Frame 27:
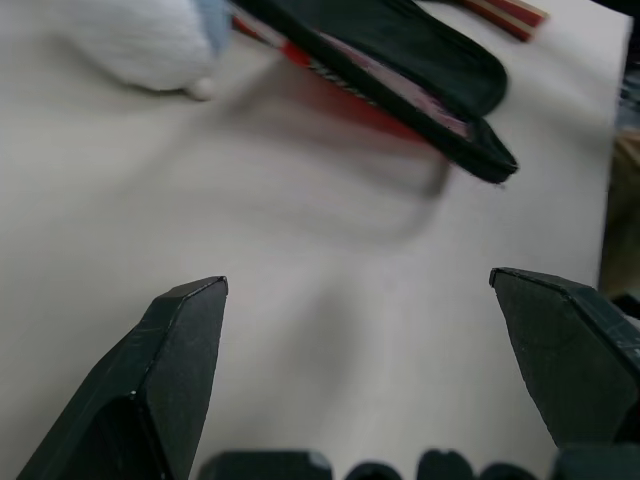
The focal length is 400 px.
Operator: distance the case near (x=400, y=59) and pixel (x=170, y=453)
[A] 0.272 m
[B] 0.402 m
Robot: [A]
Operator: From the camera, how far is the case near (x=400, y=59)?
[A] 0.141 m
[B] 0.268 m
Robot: [B]
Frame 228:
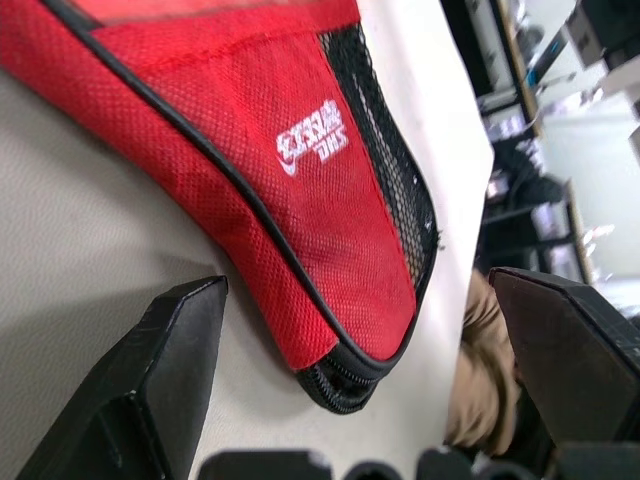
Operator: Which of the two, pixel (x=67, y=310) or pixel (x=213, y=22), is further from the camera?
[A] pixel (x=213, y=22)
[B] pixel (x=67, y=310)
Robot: [A]
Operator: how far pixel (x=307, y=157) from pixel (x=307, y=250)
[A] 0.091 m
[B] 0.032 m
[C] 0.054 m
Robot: [B]
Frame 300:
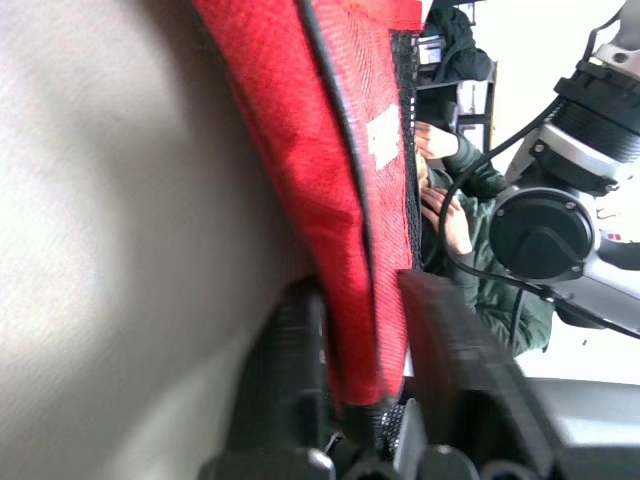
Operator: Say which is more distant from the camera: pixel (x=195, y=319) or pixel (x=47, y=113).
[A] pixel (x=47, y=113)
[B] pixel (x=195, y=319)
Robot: [B]
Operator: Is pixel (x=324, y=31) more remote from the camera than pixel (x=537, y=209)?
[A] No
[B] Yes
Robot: [A]
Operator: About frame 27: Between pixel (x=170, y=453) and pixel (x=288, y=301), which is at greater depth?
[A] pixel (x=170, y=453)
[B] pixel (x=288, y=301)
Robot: [B]
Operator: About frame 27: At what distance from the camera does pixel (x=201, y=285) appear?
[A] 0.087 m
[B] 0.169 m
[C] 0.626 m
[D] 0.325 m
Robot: [A]
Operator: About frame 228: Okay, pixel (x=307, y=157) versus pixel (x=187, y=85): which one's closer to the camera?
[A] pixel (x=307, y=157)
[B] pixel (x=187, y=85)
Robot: [B]
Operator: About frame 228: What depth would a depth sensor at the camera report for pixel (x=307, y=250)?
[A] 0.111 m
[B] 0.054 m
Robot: [A]
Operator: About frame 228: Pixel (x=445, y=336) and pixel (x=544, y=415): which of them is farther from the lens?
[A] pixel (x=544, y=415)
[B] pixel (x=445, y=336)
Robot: [B]
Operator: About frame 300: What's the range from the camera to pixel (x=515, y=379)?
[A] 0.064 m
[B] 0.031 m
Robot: [A]
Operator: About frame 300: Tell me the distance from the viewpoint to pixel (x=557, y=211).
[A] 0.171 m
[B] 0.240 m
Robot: [B]
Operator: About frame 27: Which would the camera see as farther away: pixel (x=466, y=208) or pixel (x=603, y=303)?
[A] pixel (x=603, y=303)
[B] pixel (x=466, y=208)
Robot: [B]
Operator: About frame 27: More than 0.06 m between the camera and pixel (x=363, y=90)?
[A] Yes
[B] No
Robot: [A]
